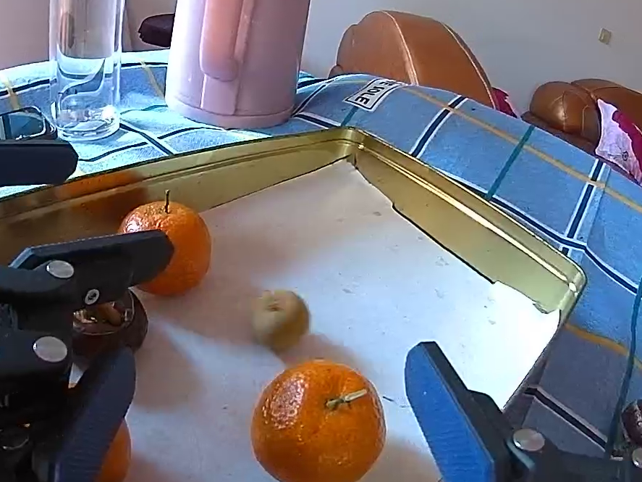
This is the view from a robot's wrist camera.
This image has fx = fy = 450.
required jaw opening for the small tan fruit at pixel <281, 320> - 25 mm
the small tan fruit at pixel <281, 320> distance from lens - 188 mm
